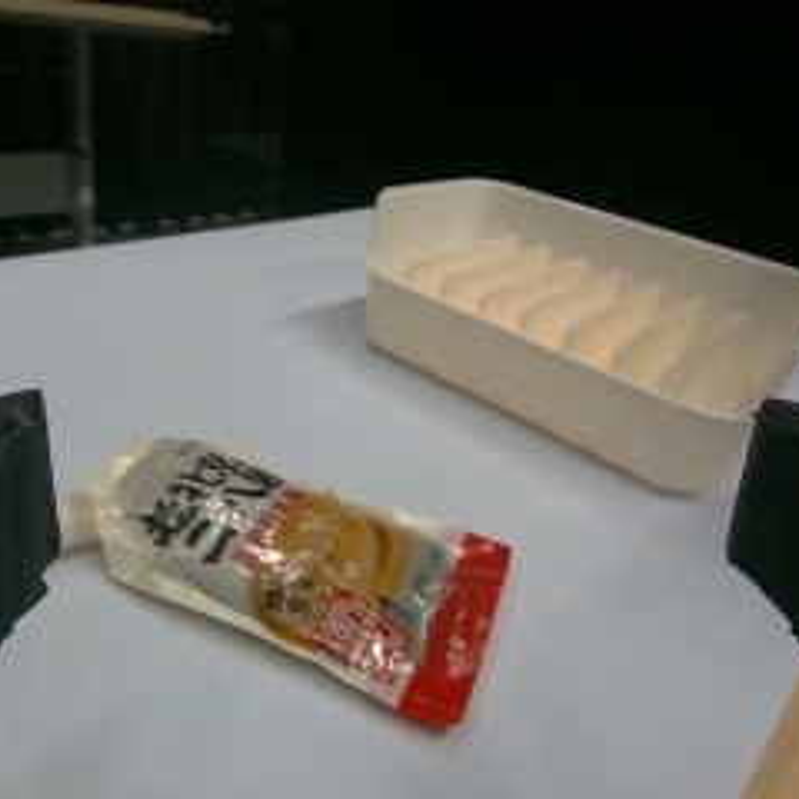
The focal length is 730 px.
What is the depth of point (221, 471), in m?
0.284
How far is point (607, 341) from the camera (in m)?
0.374
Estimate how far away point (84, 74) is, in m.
1.730
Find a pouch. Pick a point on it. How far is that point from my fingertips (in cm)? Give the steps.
Where the fingertips would meet: pixel (388, 448), depth ≈ 11.4 cm
Pouch: pixel (294, 560), depth ≈ 24.8 cm
Ahead = object depth − fingertip depth = 24.8 − 11.4 = 13.4 cm
Right of the fingertips ≈ -2.1 cm
Down from the fingertips ≈ 4.8 cm
Distance = √(ahead² + right² + down²) = √(13.4² + (-2.1)² + 4.8²) = 14.4 cm
